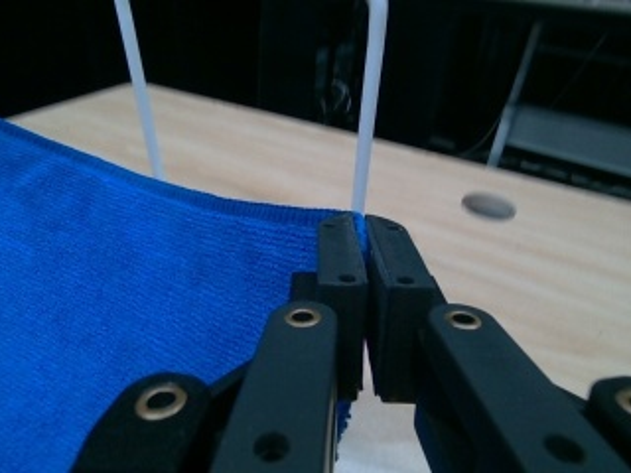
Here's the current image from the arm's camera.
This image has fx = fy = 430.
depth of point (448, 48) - 142 cm
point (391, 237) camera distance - 10 cm
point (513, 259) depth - 33 cm
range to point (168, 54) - 141 cm
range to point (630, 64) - 148 cm
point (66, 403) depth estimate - 17 cm
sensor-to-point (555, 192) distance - 43 cm
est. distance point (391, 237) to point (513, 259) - 28 cm
